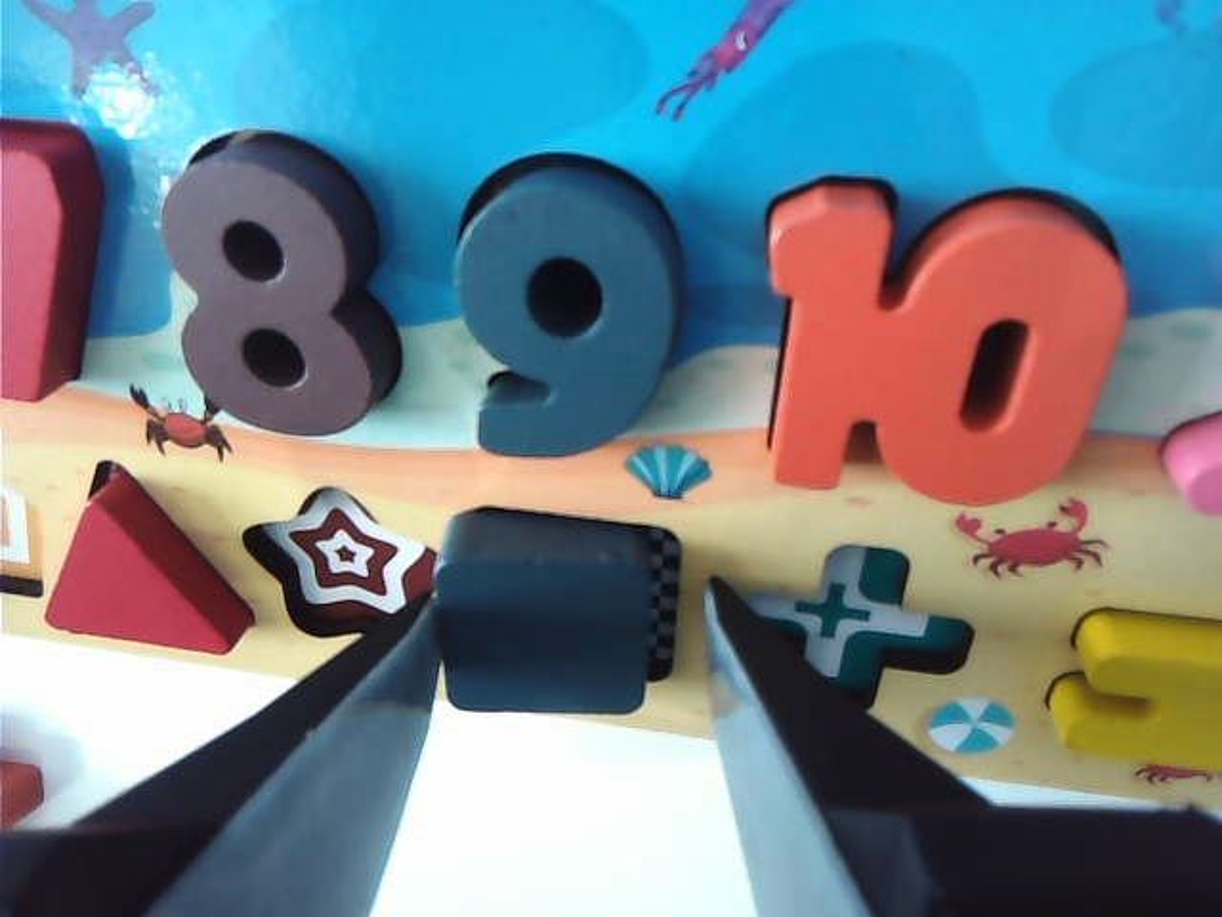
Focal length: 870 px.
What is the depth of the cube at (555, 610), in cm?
12.9
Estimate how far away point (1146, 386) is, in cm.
10.9
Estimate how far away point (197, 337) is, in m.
0.117
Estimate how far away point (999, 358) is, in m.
0.107
